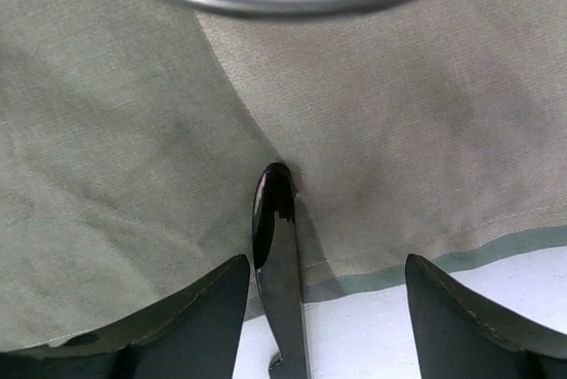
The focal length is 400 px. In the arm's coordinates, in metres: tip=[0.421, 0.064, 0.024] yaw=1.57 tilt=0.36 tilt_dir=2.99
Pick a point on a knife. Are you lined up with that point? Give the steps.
Knife: pixel (274, 212)
Going straight down, the gripper lands at: (324, 257)
Error right in the image ≈ -0.017 m
Error up in the image ≈ 0.022 m
Image right, in the arm's axes = (cos(yaw), sin(yaw)) = (cos(1.57), sin(1.57)) = (0.001, 1.000)
Image up, in the arm's axes = (-sin(yaw), cos(yaw)) = (-1.000, 0.001)
Move = error right × image right + error up × image up = -0.017 × (0.001, 1.000) + 0.022 × (-1.000, 0.001) = (-0.022, -0.017) m
Target = tip + move = (0.421, 0.064) + (-0.022, -0.017) = (0.399, 0.047) m
Distance to move = √((-0.022)² + (-0.017)²) = 0.028 m
Lined up (within 0.02 m)? 0.028 ≥ 0.02, so no
